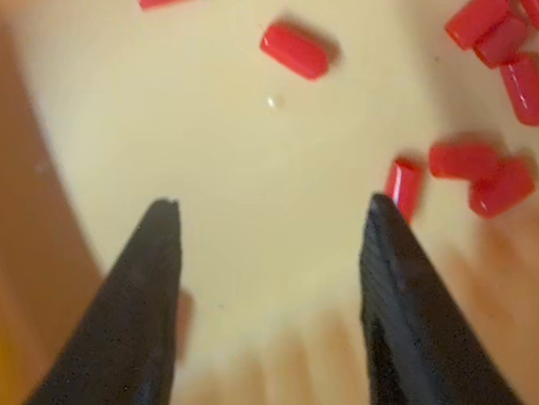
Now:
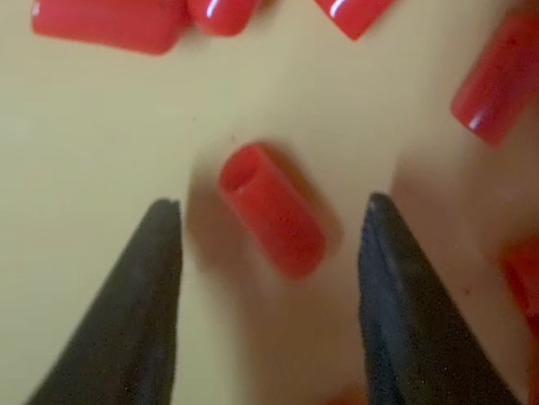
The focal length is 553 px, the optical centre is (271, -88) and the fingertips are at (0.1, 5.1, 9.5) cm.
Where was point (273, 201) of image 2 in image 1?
[292, 46]
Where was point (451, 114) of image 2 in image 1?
out of view
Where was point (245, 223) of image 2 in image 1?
[280, 64]
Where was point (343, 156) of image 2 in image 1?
[323, 9]
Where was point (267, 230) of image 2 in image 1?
[293, 62]
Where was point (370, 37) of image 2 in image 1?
out of view
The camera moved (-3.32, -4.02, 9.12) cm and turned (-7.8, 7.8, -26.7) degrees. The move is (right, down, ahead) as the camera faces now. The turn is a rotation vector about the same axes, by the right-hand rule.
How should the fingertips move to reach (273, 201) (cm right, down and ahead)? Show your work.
Match in image 1: (292, 46)
Lens distortion: small
Without the rotation = (292, 46) rotated by (7.8, -7.8, 26.7) degrees = (175, -50)
Shift in y = -50 - 201 = -251 px
Pixels from centre = -50 - (-88) = 38 px
Depth = (focal length * move down - pixels from centre * move ahead) / shift = (553 * (-4.02) - 38 * 9.12) / (-251) = (-2223.06 - 346.56) / (-251) = -2569.62 / (-251) = 10.2 cm
Right of the camera ≈ 0.0 cm
Down from the camera ≈ 5.0 cm
From the fingertips = (right, down, depth) - fingertips = (0.0, 5.0, 10.2) - (0.1, 5.1, 9.5) = (-0.1, -0.1, 0.7) cm
Would closing now pinch that exact spot? maybe
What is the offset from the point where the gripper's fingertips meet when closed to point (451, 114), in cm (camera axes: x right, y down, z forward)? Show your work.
Match in image 1: out of view, so can't triangulate
Depth by eye ≈ 11.4 cm
Right of the camera ≈ 3.7 cm
Down from the camera ≈ 3.9 cm
From the fingertips = (right, down, depth) - fingertips = (3.7, 3.9, 11.4) - (0.1, 5.1, 9.5) = (3.6, -1.2, 1.9) cm
Would closing now pinch that exact spot? no
